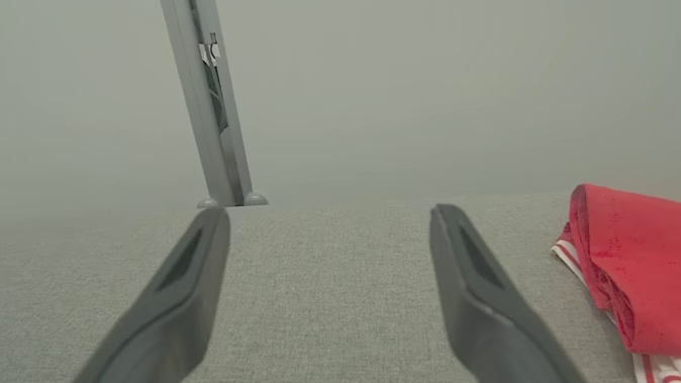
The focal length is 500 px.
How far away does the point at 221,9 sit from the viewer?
2.284ft

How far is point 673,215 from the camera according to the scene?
0.323m

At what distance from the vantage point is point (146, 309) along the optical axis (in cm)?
8.2

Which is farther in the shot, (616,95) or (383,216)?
(616,95)

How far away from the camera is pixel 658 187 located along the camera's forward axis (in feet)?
2.358

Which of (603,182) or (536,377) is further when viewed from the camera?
(603,182)

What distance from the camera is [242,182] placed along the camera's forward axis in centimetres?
80.0

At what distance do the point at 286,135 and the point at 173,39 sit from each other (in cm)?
21.5

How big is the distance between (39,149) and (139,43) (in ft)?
0.852

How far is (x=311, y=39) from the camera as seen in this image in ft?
2.288

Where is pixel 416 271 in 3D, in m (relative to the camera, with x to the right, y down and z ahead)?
(0.053, 0.056, 0.355)

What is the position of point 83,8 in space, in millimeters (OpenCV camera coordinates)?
(-372, -265, 700)

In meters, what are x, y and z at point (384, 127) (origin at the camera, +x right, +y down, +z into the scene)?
(0.064, -0.094, 0.735)

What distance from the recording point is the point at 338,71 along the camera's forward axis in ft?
2.329

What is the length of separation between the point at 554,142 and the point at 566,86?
0.081 m

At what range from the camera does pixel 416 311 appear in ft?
1.030

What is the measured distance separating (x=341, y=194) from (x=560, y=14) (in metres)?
0.393

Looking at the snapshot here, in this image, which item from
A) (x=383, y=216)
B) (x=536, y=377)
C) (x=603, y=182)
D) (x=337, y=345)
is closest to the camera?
(x=536, y=377)

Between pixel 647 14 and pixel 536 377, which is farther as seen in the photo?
pixel 647 14

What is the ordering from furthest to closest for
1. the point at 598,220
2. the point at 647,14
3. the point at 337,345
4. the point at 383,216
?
the point at 647,14 → the point at 383,216 → the point at 598,220 → the point at 337,345

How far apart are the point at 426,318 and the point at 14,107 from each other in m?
0.766

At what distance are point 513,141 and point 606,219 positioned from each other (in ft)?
1.347

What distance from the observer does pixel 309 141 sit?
0.758 m
